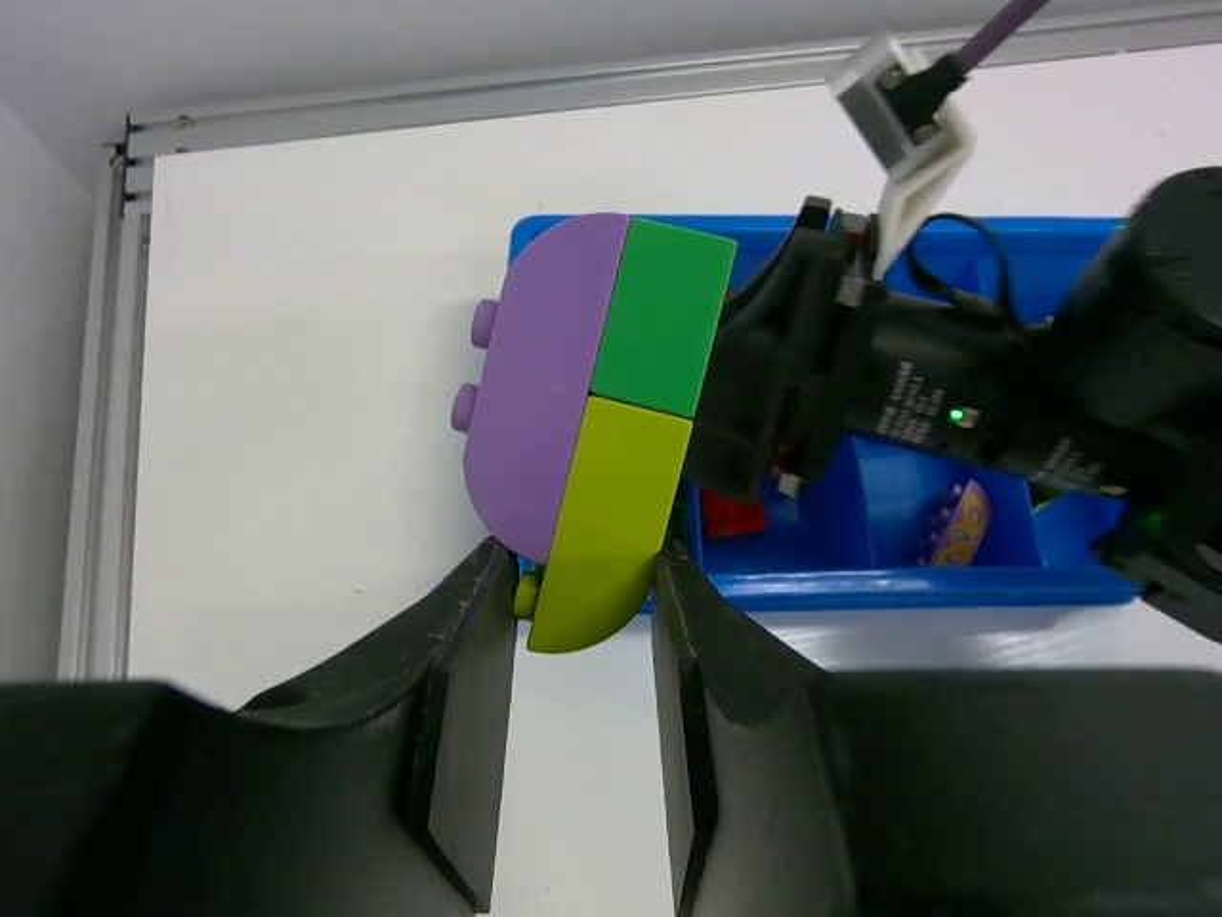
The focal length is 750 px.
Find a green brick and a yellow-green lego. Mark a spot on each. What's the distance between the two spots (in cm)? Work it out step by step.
Green brick: pixel (673, 281), depth ≈ 12.8 cm
Yellow-green lego: pixel (631, 453), depth ≈ 13.0 cm
Gap across the image ≈ 3.0 cm
Depth gap = 13.0 - 12.8 = 0.2 cm
Distance = sqrt(gap across the image^2 + depth gap^2) = sqrt(3.0^2 + 0.2^2) = 3.0 cm
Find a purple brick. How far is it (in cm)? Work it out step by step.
Pixel: (545, 333)
Edge pixels: (489, 530), (564, 222)
Span in the image = sqrt((564 - 489)^2 + (530 - 222)^2) = 317 px
Real span ≈ 5.5 cm
Depth = focal length * real span / span in the image = 750 * 5.5 / 317 = 13.0 cm
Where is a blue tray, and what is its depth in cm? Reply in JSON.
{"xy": [833, 549], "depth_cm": 40.6}
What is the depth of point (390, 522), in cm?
41.5
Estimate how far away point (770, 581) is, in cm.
32.8
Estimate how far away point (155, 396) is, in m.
0.436
